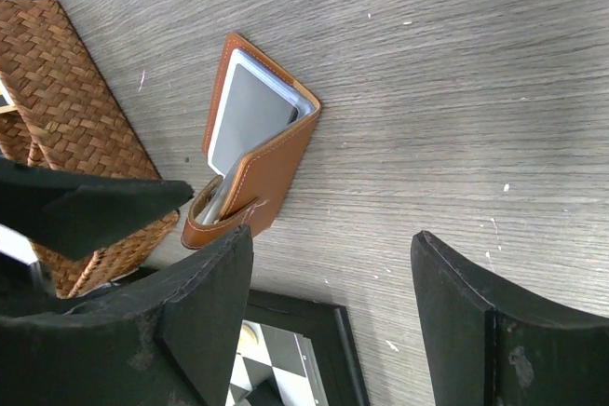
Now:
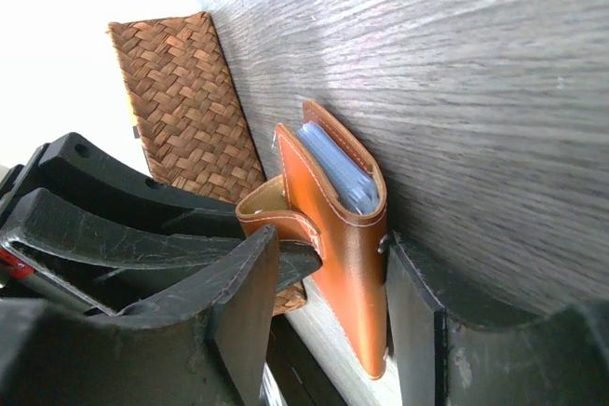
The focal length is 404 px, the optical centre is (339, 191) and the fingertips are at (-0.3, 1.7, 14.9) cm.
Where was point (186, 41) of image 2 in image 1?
[38, 17]
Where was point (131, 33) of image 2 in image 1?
out of view
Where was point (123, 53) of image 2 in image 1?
out of view
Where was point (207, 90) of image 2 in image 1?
[66, 57]
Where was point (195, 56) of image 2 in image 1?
[49, 29]
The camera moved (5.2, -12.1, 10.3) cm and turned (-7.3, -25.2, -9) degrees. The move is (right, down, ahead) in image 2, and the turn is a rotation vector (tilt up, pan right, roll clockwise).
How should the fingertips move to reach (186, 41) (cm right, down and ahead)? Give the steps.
In image 1: (38, 17)
Lens distortion: small
Without the rotation = (38, 17) rotated by (7.3, 25.2, 9) degrees = (275, -38)
Disparity in x = 275 - 186 = 89 px
Pixels from centre = 275 - 339 = -64 px
Depth = (focal length * move right - pixels from centre * move ahead) / disparity = (404 * 5.2 - (-64) * 10.3) / 89 = (2100.8 - (-659.2)) / 89 = 2760 / 89 = 31.0 cm
Right of the camera = (x - centre x) * depth / focal length = (186 - 339) * 31.0 / 404 = -11.7 cm
Down from the camera = (y - centre y) * depth / focal length = (41 - 191) * 31.0 / 404 = -11.5 cm
From the fingertips = (right, down, depth) - fingertips = (-11.7, -11.5, 31.0) - (-0.3, 1.7, 14.9) = (-11.4, -13.2, 16.1) cm
Is that point where the fingertips would close? no
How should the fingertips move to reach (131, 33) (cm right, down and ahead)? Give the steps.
In image 1: out of view, so can't triangulate
Estimated depth ≈ 30.7 cm
Right of the camera ≈ -16.0 cm
Down from the camera ≈ -12.2 cm
From the fingertips = (right, down, depth) - fingertips = (-16.0, -12.2, 30.7) - (-0.3, 1.7, 14.9) = (-15.7, -13.9, 15.8) cm
Is that point where the fingertips would close? no
